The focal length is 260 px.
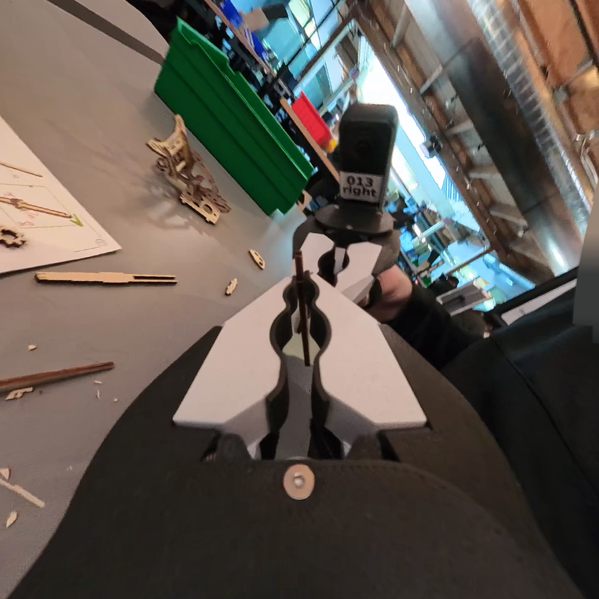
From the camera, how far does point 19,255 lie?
150 mm

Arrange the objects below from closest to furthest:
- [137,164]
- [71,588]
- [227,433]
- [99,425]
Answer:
[71,588], [227,433], [99,425], [137,164]

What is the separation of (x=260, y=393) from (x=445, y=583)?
48 mm

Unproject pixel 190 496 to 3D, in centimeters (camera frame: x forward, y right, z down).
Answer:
(4.7, -2.0, 3.6)

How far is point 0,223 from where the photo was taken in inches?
5.95

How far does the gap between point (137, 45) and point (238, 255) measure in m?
0.476

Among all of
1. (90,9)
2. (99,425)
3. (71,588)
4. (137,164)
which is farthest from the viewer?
(90,9)

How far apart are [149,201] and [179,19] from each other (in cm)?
30.8

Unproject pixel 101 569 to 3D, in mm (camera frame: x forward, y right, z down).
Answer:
(39, -30, 41)

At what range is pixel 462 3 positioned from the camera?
9.723 ft

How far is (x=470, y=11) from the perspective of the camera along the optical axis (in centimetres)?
297.8

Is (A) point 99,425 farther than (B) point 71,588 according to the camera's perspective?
Yes

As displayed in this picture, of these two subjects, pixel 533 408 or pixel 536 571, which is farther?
pixel 533 408

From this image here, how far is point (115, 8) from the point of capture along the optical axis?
1.620 ft

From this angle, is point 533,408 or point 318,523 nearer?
point 318,523

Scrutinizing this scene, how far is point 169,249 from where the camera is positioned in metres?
0.252

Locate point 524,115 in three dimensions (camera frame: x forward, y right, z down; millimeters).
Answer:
(2947, 2550, -2091)

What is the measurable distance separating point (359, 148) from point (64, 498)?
275 millimetres

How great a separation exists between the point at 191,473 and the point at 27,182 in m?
0.239

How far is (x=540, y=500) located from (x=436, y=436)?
0.577 feet

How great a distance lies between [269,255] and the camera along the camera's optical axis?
41.6 centimetres

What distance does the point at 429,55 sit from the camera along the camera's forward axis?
4.574 metres

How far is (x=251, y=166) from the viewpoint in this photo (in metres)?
0.459
